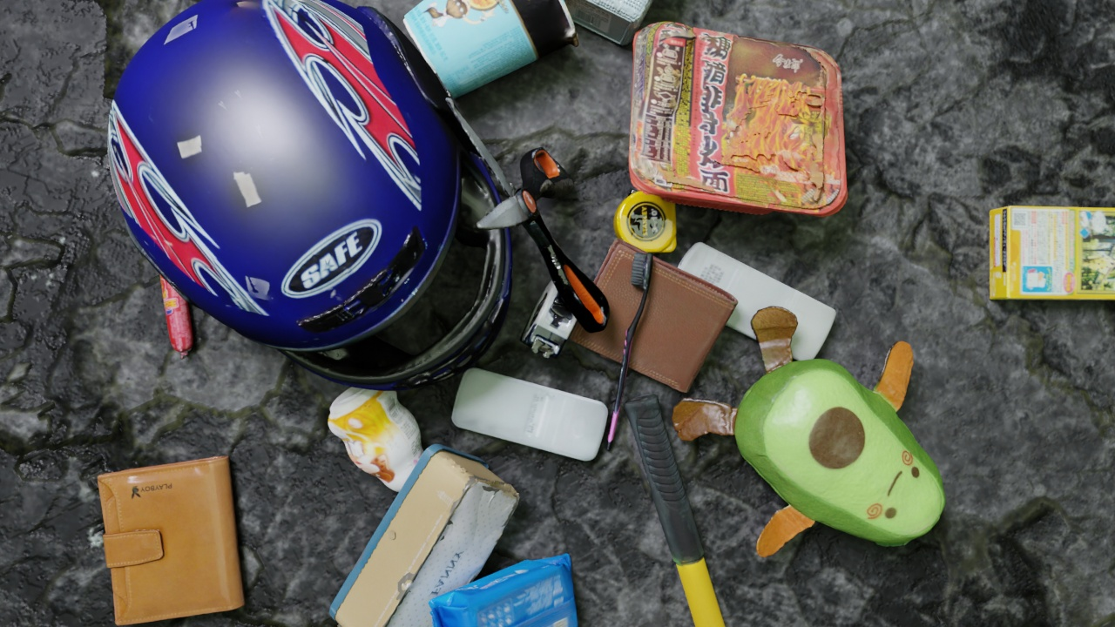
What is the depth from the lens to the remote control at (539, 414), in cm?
71.5
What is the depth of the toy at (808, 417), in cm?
70.3
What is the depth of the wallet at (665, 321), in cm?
70.9
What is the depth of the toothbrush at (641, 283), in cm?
69.8
